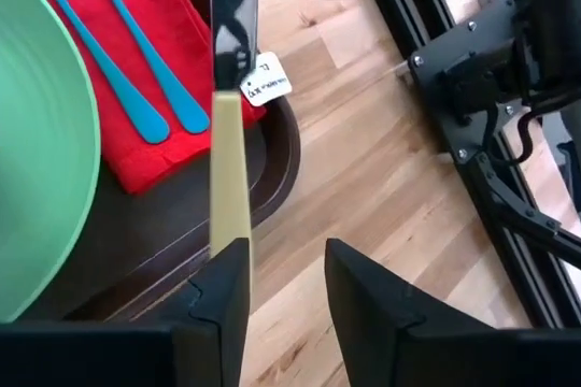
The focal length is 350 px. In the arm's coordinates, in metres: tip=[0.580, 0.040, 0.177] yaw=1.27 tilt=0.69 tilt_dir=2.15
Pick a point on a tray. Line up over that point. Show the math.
Tray: at (140, 252)
Going straight down, the gripper lands at: (173, 257)
Error right in the image ≈ -0.021 m
Error up in the image ≈ 0.005 m
Image right, in the arm's axes = (cos(yaw), sin(yaw)) = (cos(1.27), sin(1.27)) = (0.296, 0.955)
Image up, in the arm's axes = (-sin(yaw), cos(yaw)) = (-0.955, 0.296)
Move = error right · image right + error up · image up = -0.021 · (0.296, 0.955) + 0.005 · (-0.955, 0.296) = (-0.011, -0.019) m
New position = tip + move = (0.580, 0.040) + (-0.011, -0.019) = (0.569, 0.021) m
Distance to move = √((-0.011)² + (-0.019)²) = 0.022 m
Lined up to begin with (within 0.02 m)? 0.022 ≥ 0.02, so no
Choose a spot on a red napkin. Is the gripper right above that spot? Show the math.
Red napkin: at (142, 161)
Going straight down, the gripper lands at: (173, 257)
Error right in the image ≈ -0.025 m
Error up in the image ≈ 0.064 m
Image right, in the arm's axes = (cos(yaw), sin(yaw)) = (cos(1.27), sin(1.27)) = (0.296, 0.955)
Image up, in the arm's axes = (-sin(yaw), cos(yaw)) = (-0.955, 0.296)
Move = error right · image right + error up · image up = -0.025 · (0.296, 0.955) + 0.064 · (-0.955, 0.296) = (-0.069, -0.005) m
New position = tip + move = (0.580, 0.040) + (-0.069, -0.005) = (0.511, 0.035) m
Distance to move = √((-0.069)² + (-0.005)²) = 0.069 m
Lined up (within 0.02 m)? 0.069 ≥ 0.02, so no
